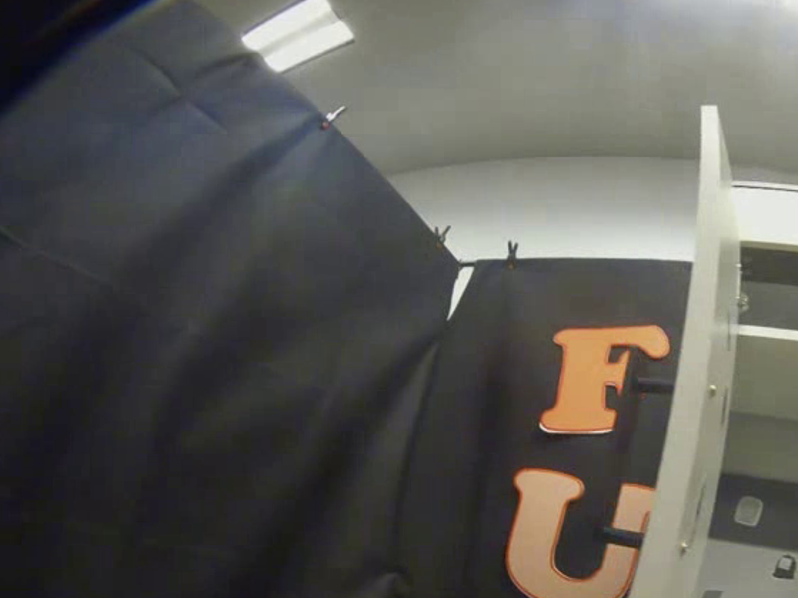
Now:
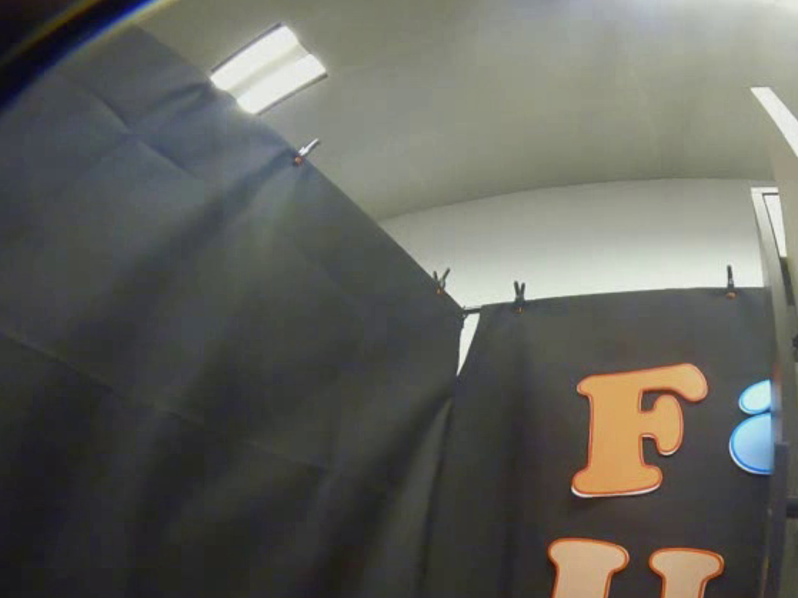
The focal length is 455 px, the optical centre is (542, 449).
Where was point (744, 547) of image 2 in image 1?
hidden
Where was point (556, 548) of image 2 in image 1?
[521, 477]
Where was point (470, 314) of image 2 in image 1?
[465, 267]
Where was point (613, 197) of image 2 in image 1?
[611, 168]
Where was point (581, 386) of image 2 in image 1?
[558, 336]
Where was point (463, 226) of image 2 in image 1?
[465, 185]
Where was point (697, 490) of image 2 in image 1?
[648, 433]
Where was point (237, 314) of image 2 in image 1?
[263, 256]
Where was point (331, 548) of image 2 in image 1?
[324, 462]
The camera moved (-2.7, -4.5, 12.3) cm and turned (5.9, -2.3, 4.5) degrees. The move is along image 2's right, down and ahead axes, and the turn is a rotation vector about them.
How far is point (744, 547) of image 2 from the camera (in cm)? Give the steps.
Same point in image 1: hidden, so can't triangulate
Depth ≈ 79.3 cm
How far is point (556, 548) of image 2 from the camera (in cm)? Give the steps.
Same point in image 1: (521, 477)
Lens distortion: too large to triangulate
Depth ≈ 93.9 cm
